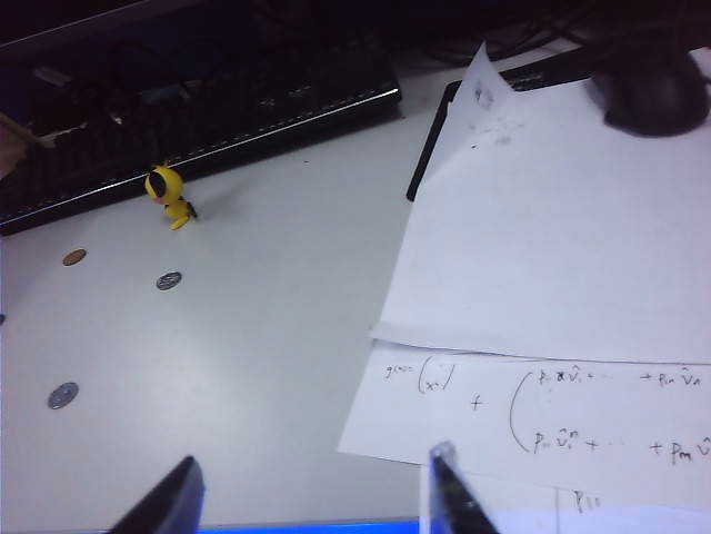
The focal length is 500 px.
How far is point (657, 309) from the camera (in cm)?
24.5
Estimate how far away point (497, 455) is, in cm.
21.2
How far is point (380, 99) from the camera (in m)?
0.463
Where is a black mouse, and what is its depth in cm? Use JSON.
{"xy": [650, 94], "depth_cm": 35.3}
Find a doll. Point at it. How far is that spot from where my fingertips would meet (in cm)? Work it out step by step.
Where the fingertips would meet: at (314, 462), depth: about 9.6 cm
Doll: at (168, 195), depth: about 41.5 cm
Ahead = object depth - fingertip depth = 41.5 - 9.6 = 31.9 cm
Right of the fingertips: about -14.9 cm
Down from the fingertips: about -9.5 cm
Total distance = sqrt(ahead^2 + right^2 + down^2) = sqrt(31.9^2 + (-14.9)^2 + (-9.5)^2) = 36.5 cm
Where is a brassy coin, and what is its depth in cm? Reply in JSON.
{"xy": [73, 256], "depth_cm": 44.4}
